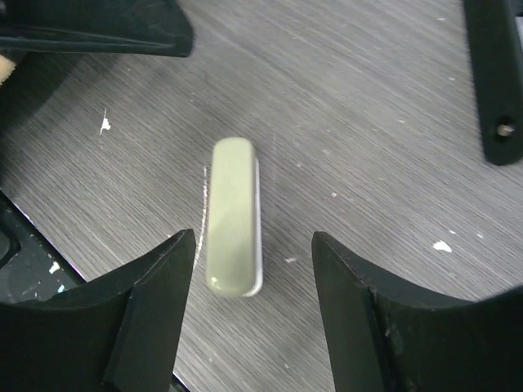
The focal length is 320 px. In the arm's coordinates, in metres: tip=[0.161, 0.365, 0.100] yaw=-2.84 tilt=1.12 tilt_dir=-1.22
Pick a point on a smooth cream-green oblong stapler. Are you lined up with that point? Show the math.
Smooth cream-green oblong stapler: pixel (233, 269)
Where the gripper would land if lowered vertically: (267, 253)
Error right in the image ≈ -0.016 m
Error up in the image ≈ -0.013 m
Image right, in the arm's axes = (cos(yaw), sin(yaw)) = (cos(-2.84), sin(-2.84)) = (-0.955, -0.297)
Image up, in the arm's axes = (-sin(yaw), cos(yaw)) = (0.297, -0.955)
Move = error right × image right + error up × image up = -0.016 × (-0.955, -0.297) + (-0.013) × (0.297, -0.955) = (0.011, 0.017) m
Goal = tip + move = (0.161, 0.365) + (0.011, 0.017) = (0.172, 0.382) m
Length of the move = √(0.011² + 0.017²) = 0.02025 m
Lined up (within 0.02 m)? 0.02025 ≥ 0.02, so no
